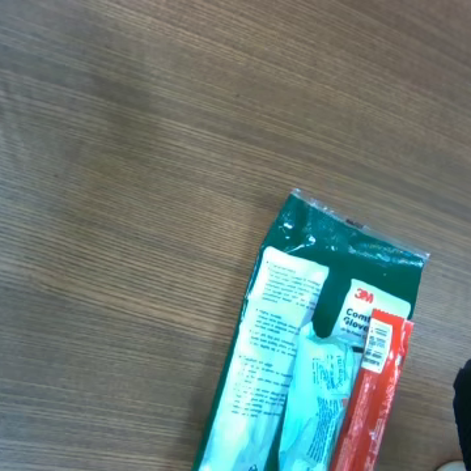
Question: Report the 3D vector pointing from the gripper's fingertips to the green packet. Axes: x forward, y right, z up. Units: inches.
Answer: 8.7, 2.9, 0.3

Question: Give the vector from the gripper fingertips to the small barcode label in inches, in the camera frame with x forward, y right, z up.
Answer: 8.8, 4.3, -1.6

